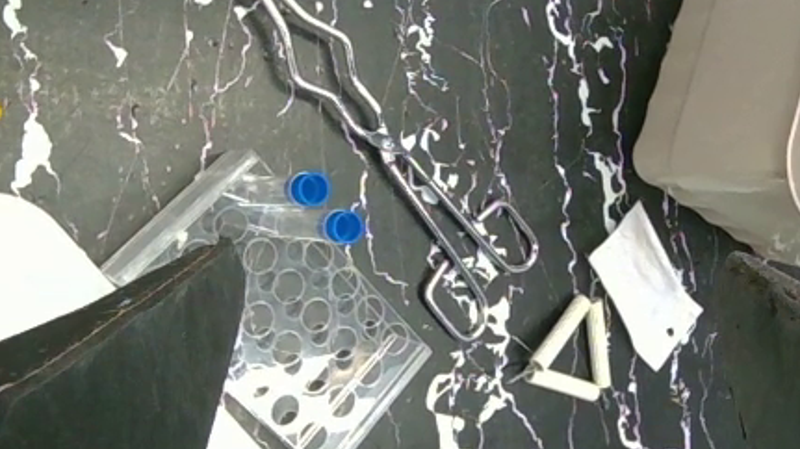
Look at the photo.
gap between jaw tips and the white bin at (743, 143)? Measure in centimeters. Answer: About 31.5 centimetres.
